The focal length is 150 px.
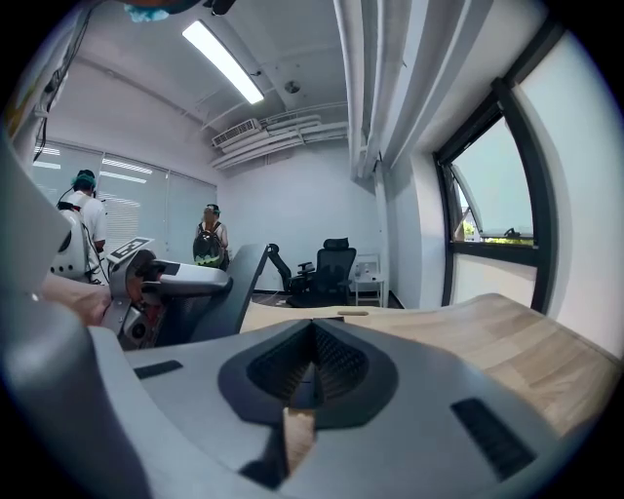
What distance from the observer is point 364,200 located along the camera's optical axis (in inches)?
85.70

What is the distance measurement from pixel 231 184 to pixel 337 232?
2.45m

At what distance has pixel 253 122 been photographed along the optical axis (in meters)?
1.77

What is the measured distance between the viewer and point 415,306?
1.18m

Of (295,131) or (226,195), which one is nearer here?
(295,131)

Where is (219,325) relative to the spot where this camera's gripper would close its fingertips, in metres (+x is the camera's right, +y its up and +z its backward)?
(-0.074, -0.017, -0.003)

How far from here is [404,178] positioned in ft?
4.30

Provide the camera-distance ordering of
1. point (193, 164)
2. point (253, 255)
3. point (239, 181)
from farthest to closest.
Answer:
point (239, 181), point (193, 164), point (253, 255)

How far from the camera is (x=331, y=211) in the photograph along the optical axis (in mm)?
2319

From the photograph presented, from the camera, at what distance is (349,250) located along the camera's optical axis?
5.447 ft

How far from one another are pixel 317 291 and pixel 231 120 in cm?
327.3

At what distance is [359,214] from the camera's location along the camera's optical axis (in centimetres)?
221.1

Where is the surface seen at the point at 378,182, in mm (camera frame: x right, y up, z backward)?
(855, 810, -1665)

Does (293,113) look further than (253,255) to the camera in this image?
Yes

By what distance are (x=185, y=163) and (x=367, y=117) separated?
307.1 centimetres

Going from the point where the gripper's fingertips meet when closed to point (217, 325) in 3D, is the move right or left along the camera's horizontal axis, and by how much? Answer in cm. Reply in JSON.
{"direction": "left", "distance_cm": 7.6}

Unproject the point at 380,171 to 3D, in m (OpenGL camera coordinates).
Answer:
(0.886, 0.964, -1.637)

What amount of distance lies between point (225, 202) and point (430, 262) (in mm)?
3545

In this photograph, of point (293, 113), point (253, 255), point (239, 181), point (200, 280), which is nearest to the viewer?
point (200, 280)

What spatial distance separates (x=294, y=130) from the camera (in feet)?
6.33

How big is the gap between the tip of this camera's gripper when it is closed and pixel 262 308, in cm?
57.2

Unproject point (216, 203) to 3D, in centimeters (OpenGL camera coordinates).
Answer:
(-197.6, 92.5, -272.3)

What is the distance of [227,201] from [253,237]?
1060 mm

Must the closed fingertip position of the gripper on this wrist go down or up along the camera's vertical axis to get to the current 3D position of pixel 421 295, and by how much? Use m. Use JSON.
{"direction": "down", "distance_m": 0.380}

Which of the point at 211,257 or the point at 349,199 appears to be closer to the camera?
the point at 211,257

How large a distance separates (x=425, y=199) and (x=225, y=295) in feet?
4.86

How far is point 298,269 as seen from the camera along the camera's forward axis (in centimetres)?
250.7
